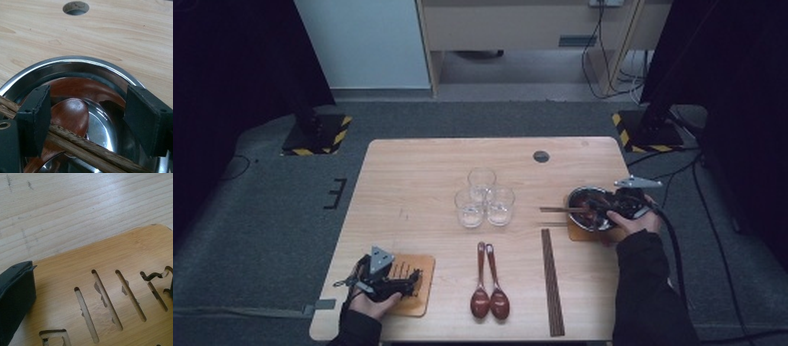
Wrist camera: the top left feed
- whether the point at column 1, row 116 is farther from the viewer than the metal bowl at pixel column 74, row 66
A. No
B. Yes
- A
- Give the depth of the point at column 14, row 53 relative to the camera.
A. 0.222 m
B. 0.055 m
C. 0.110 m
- A
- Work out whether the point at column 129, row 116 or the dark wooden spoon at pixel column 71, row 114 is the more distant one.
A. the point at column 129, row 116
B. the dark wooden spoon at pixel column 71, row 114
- B
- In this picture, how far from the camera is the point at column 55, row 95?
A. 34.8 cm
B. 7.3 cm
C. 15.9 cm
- C
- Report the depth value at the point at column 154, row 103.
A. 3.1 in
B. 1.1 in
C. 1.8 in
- A
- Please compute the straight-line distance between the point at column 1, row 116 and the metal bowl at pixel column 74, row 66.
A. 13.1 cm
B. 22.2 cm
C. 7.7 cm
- C
